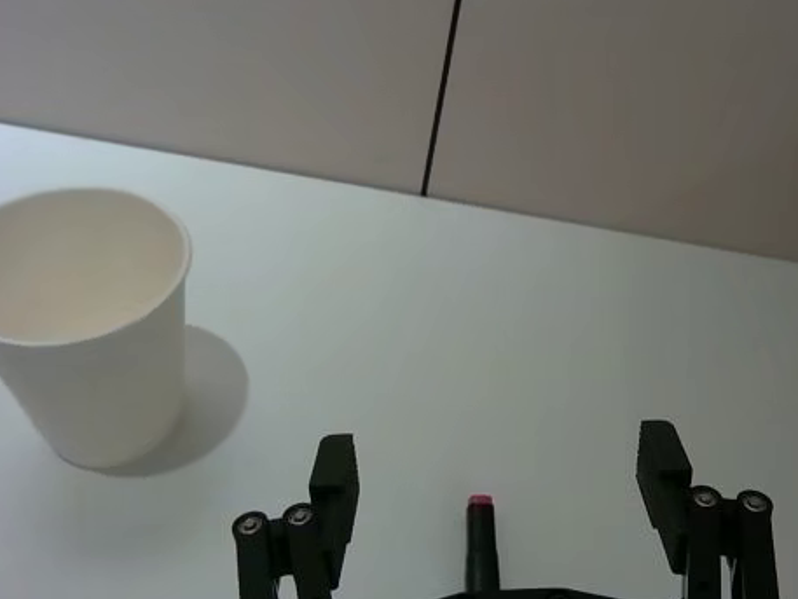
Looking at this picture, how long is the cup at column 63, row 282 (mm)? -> 124 mm
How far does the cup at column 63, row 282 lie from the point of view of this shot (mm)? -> 311 mm
